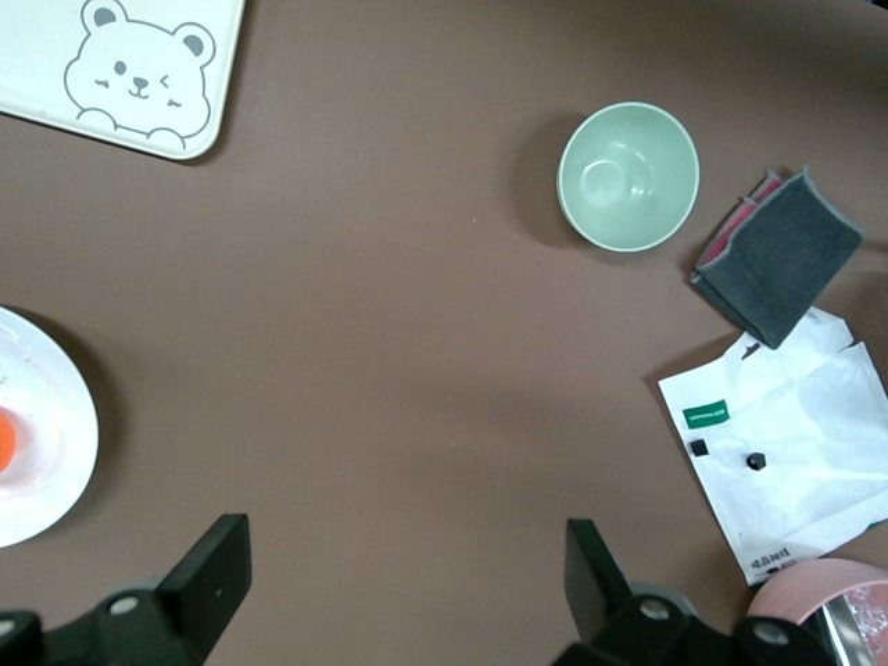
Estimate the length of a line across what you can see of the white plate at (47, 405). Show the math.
True size: about 16.8 cm
Edges: (49, 337), (49, 526)
Apparent size = 526 - 337 = 189 px
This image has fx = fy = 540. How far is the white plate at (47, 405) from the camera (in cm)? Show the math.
Depth = focal length * true size / apparent size = 540 * 16.8 / 189 = 48.0 cm
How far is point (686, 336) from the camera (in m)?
0.530
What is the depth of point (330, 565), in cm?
53.6
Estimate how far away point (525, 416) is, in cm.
52.8
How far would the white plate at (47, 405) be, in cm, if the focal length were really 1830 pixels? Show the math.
Depth = focal length * true size / apparent size = 1830 * 16.8 / 189 = 162.7 cm
